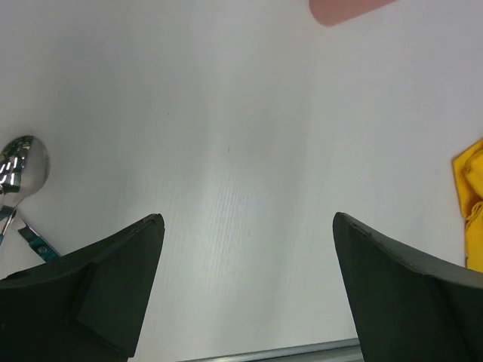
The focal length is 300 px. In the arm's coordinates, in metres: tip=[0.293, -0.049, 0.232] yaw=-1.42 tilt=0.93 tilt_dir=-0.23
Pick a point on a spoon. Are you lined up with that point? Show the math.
Spoon: pixel (22, 168)
Going straight down, the gripper lands at: (167, 193)
Gap right in the picture: about -0.135 m
Gap up in the picture: about 0.028 m
Picture right, in the arm's axes = (cos(yaw), sin(yaw)) = (cos(-1.42), sin(-1.42)) = (0.150, -0.989)
Picture up, in the arm's axes = (-sin(yaw), cos(yaw)) = (0.989, 0.150)
Move = gap right * picture right + gap up * picture up = -0.135 * (0.150, -0.989) + 0.028 * (0.989, 0.150) = (0.007, 0.138) m
Target = tip + move = (0.293, -0.049) + (0.007, 0.138) = (0.300, 0.089) m
Length of the move = sqrt(0.007^2 + 0.138^2) = 0.138 m
Lined up (within 0.02 m)? 0.138 >= 0.02, so no
